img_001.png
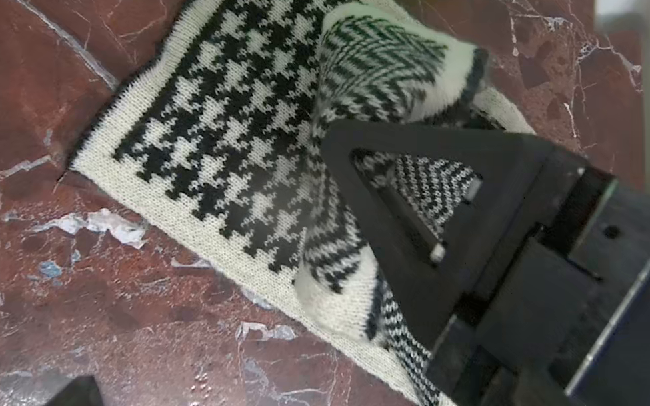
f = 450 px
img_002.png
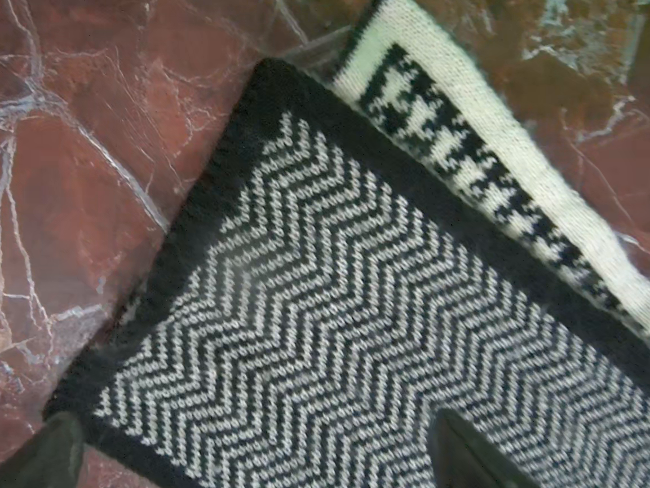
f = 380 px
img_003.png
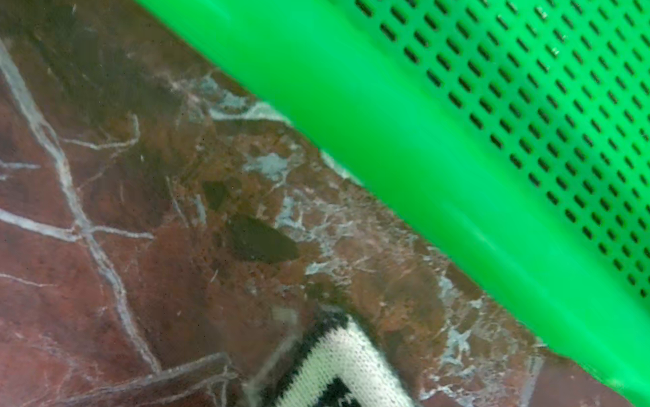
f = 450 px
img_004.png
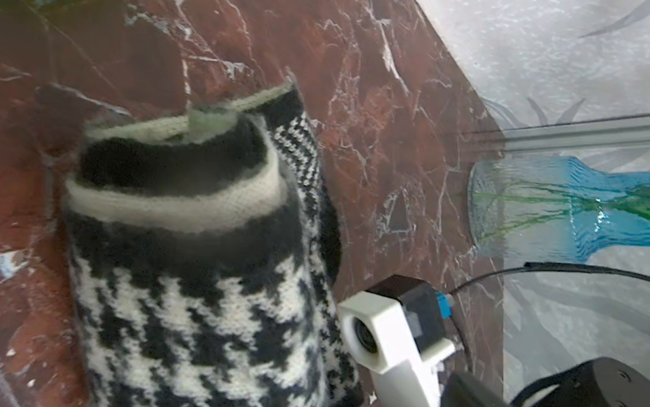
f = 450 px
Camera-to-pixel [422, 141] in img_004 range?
0.535m.

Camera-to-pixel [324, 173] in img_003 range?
0.170m.

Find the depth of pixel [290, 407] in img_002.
0.202m.

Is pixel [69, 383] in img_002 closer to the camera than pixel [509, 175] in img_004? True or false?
True.

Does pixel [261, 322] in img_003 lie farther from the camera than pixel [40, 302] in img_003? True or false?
True.

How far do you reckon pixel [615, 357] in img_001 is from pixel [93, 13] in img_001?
0.266m.

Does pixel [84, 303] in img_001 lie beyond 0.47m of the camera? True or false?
False.

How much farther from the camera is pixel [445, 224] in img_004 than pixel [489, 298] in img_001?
0.454m.

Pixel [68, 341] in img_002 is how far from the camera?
0.173m.

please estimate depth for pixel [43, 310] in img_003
0.128m.

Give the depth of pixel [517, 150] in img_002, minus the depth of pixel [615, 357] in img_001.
0.088m.

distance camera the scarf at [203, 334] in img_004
0.156m.

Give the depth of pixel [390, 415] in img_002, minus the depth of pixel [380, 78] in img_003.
0.151m.

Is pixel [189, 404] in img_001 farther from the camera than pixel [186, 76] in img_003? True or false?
True.

